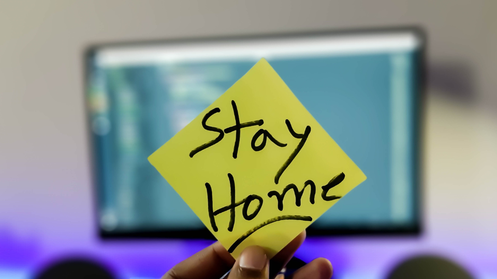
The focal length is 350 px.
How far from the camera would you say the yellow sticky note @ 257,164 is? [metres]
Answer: About 0.17 meters.
